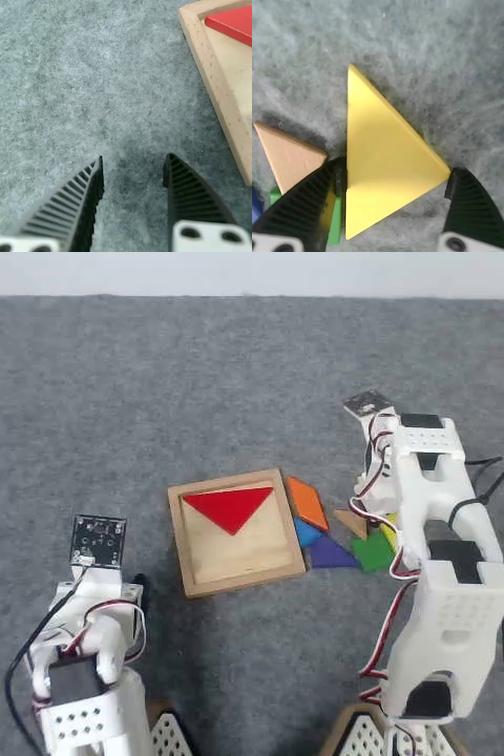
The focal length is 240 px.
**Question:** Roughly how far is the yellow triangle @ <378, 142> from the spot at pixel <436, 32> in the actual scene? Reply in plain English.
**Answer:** The estimated distance from the spot at pixel <436, 32> to the yellow triangle @ <378, 142> is 48 mm.

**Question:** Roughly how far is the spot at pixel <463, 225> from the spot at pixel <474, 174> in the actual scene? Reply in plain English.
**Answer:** The estimated distance from the spot at pixel <474, 174> to the spot at pixel <463, 225> is 37 mm.

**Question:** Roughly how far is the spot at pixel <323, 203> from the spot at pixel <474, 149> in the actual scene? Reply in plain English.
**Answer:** The estimated distance from the spot at pixel <474, 149> to the spot at pixel <323, 203> is 69 mm.

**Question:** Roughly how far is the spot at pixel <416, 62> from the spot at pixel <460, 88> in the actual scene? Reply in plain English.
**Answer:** The estimated distance from the spot at pixel <460, 88> to the spot at pixel <416, 62> is 20 mm.

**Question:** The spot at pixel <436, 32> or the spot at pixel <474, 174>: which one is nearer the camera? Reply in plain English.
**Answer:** The nearer to the camera, of the spot at pixel <436, 32> and the spot at pixel <474, 174>, is the spot at pixel <436, 32>.

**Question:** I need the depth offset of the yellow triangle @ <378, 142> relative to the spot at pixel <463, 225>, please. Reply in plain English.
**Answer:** How much farther the yellow triangle @ <378, 142> is than the spot at pixel <463, 225> from the camera: 20 mm.

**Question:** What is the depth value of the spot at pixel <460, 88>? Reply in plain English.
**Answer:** The distance between the camera and the spot at pixel <460, 88> comes out to 95 mm.

